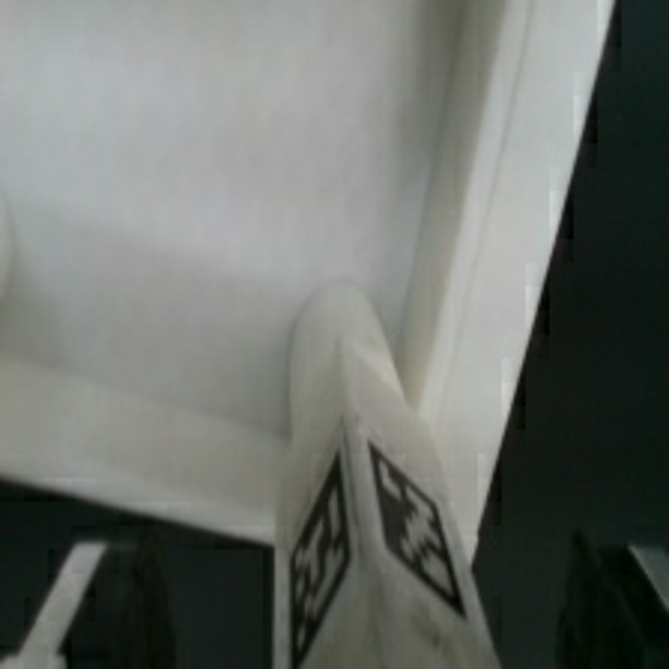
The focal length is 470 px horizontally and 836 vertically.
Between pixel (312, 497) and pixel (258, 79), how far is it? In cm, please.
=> About 7.0 centimetres
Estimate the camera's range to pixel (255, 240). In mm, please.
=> About 146 millimetres
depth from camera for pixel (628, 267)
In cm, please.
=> About 16.7 centimetres
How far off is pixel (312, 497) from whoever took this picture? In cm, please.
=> About 10.7 centimetres
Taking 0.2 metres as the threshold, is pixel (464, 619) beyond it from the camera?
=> Nope
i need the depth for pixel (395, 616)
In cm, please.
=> About 7.7 centimetres
